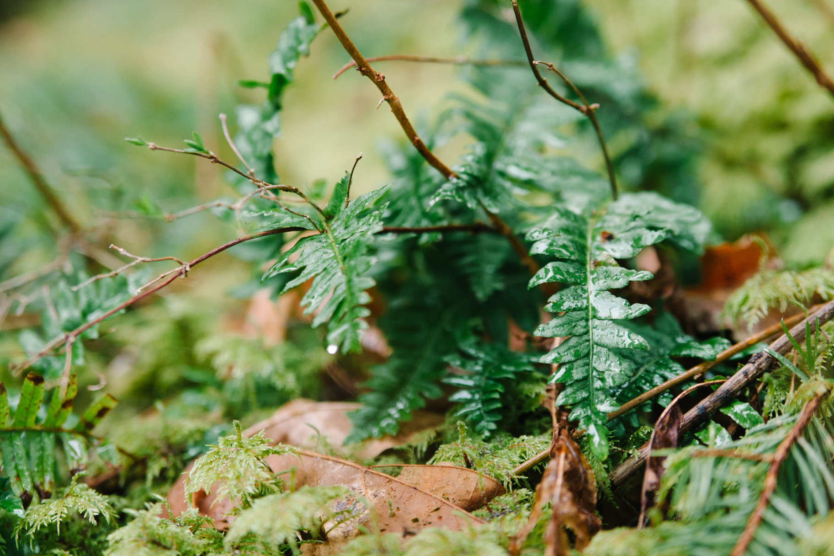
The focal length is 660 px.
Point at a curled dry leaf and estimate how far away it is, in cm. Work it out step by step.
Pixel: (359, 505)
Endpoints: (172, 489), (495, 482)
Span in pixels = √((495 - 172)² + (489 - 482)²) = 323 px
True span ≈ 13.4 cm
Depth = focal length · true span / span in pixels = 660 · 13.4 / 323 = 27.4 cm
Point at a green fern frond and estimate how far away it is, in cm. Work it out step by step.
Pixel: (593, 299)
Endpoints: (573, 419), (626, 195)
Span in pixels = √((626 - 573)² + (419 - 195)²) = 230 px
True span ≈ 9.7 cm
Depth = focal length · true span / span in pixels = 660 · 9.7 / 230 = 27.8 cm
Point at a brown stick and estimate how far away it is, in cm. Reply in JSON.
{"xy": [785, 346], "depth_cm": 27.6}
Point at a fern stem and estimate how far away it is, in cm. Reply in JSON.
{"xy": [767, 492], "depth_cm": 22.2}
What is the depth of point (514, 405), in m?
0.314
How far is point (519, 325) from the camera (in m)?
0.342
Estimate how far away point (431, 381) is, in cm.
33.0
